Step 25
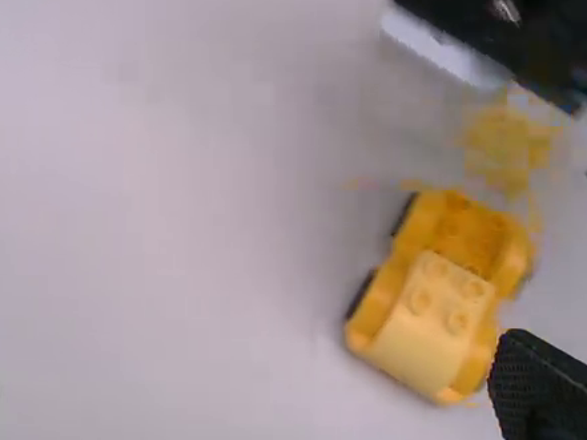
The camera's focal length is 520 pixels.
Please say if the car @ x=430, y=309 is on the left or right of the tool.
right
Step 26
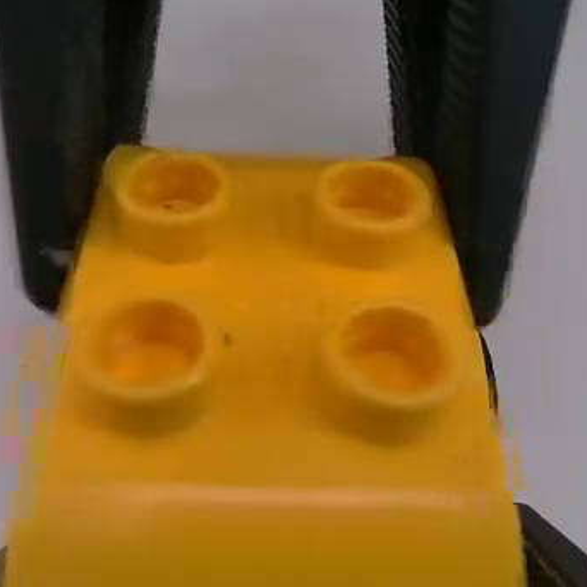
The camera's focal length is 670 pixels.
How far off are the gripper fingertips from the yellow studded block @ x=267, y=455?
5.7 centimeters
